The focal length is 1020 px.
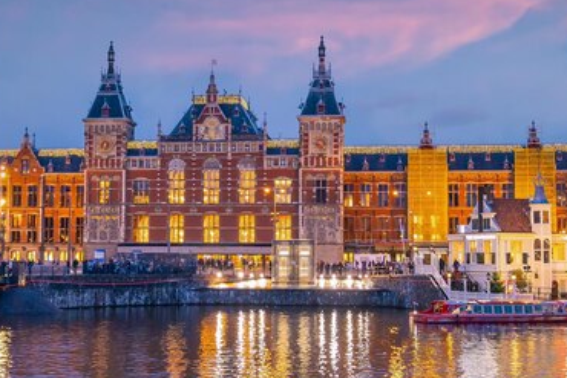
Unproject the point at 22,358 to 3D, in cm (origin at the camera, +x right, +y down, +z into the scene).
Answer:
(-1353, 882, 5265)

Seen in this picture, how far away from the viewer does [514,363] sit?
172ft

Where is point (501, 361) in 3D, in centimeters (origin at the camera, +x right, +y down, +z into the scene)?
(1112, 883, 5299)

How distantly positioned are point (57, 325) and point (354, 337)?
21.8 m

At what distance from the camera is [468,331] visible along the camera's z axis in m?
69.5

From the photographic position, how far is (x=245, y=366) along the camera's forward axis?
50.5m

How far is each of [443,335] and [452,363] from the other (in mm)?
14063

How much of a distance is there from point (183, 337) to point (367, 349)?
12.7 metres

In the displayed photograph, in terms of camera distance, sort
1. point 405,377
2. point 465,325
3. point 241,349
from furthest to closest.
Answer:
point 465,325, point 241,349, point 405,377

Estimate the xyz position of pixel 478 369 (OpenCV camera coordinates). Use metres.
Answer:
(9.38, 8.70, 49.93)

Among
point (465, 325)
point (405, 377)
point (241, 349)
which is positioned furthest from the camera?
point (465, 325)

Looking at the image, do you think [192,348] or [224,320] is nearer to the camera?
[192,348]

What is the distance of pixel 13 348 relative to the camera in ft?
189

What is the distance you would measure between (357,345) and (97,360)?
52.5 feet

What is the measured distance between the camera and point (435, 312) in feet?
248

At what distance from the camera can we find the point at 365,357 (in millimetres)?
54390

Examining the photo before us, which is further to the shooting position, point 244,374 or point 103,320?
point 103,320

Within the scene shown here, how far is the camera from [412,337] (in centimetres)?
6483

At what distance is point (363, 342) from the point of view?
2437 inches

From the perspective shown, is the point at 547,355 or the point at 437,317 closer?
the point at 547,355

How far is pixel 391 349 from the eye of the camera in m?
58.0

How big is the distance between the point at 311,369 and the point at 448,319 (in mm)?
27367

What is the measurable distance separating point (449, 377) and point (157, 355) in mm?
16041
